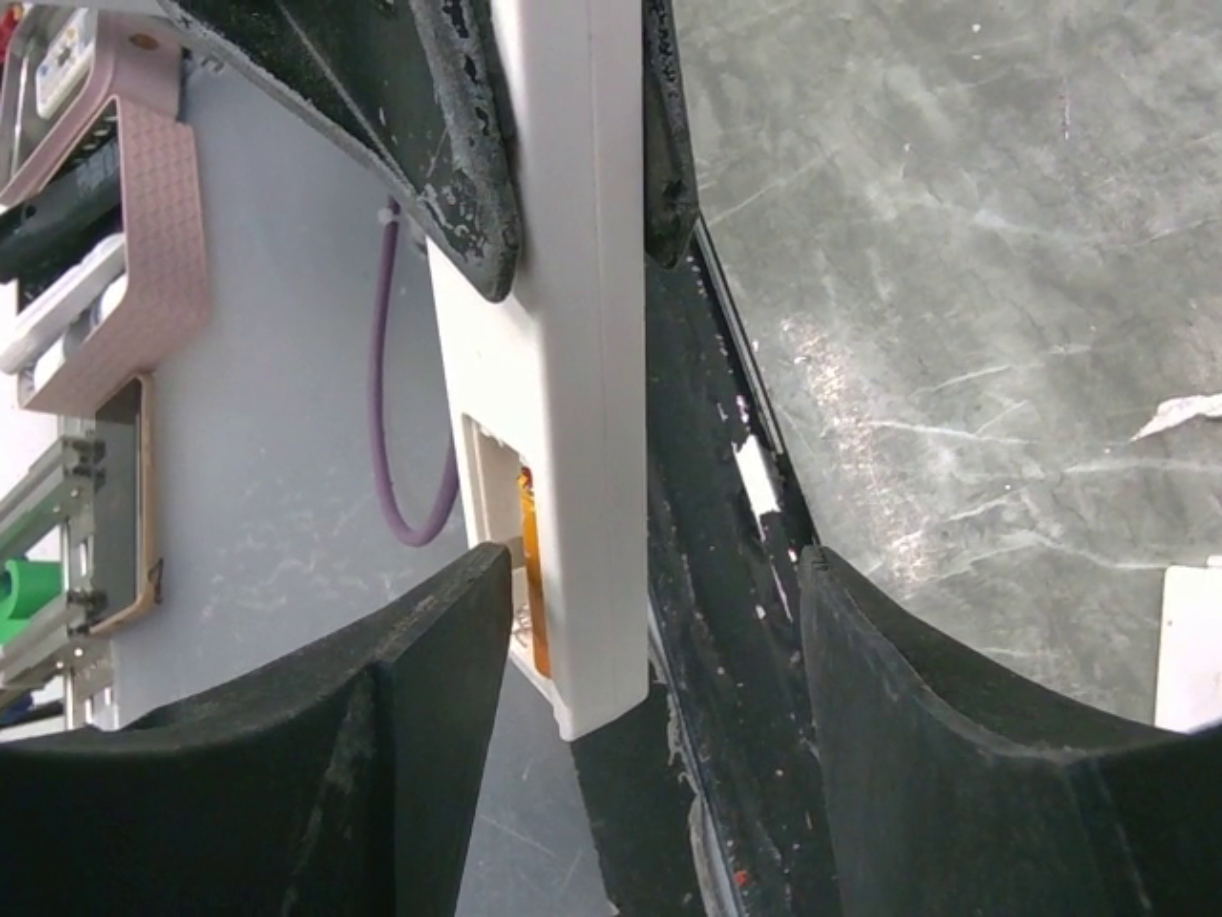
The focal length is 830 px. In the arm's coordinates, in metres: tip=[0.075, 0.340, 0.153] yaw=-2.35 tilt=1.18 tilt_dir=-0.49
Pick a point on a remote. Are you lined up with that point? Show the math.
Remote: pixel (575, 344)
Spot straight below the gripper: (651, 558)
Error right in the image: about 0.014 m (measured parallel to the ground, though from here the point appears left of the landing spot)
Error up in the image: about 0.027 m
Image right, in the arm's axes = (cos(yaw), sin(yaw)) = (cos(-2.35), sin(-2.35)) = (-0.703, -0.711)
Image up, in the arm's axes = (-sin(yaw), cos(yaw)) = (0.711, -0.703)
Move = error right * image right + error up * image up = 0.014 * (-0.703, -0.711) + 0.027 * (0.711, -0.703) = (0.009, -0.029) m
Goal = tip + move = (0.075, 0.340) + (0.009, -0.029) = (0.084, 0.311) m
Distance to move = sqrt(0.009^2 + (-0.029)^2) = 0.030 m
Lined up (within 0.02 m)? 0.030 >= 0.02, so no
